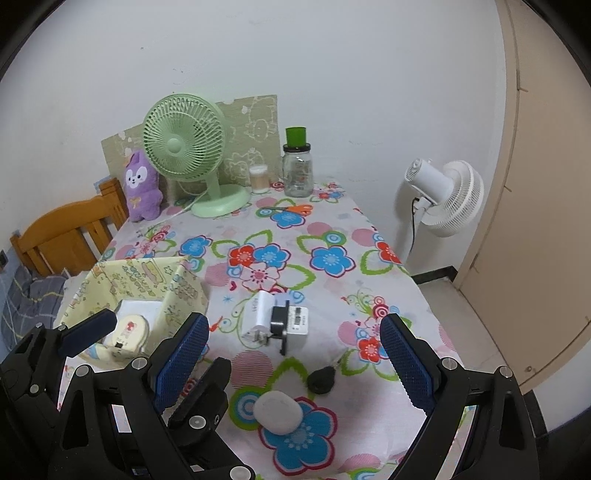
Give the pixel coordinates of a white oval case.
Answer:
(279, 411)

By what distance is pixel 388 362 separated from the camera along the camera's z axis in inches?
9.66

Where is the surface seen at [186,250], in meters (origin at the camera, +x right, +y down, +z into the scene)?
(-0.230, -0.006, 0.451)

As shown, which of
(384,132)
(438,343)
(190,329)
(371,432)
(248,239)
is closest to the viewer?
(190,329)

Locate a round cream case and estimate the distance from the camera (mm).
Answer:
(127,332), 269 mm

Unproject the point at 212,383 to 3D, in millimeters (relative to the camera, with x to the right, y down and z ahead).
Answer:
(-38, 60, 88)

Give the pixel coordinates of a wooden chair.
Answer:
[62, 229]

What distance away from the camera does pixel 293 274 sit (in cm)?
37.9

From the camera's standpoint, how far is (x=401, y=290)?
13.17 inches

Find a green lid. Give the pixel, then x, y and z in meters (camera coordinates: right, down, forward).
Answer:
(296, 137), at (0.007, -0.282, 0.507)

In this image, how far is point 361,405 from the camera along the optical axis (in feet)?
0.676

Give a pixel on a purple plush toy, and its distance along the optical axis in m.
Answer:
[142,186], 0.529 m

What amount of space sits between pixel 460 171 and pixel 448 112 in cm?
27.7

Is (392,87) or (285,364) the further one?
(392,87)

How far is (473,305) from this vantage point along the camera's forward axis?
1.031m

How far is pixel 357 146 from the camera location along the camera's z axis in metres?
0.670

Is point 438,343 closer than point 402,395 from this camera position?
No

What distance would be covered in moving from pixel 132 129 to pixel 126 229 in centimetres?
31.5

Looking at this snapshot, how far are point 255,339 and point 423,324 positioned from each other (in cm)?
23.7

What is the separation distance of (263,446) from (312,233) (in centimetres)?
38.8

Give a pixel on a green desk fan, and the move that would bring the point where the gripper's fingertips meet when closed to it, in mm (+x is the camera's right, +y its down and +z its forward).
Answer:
[188, 147], offset (-219, -255, 271)

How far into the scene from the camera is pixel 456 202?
1.813 feet

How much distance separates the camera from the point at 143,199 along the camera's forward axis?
0.541 metres
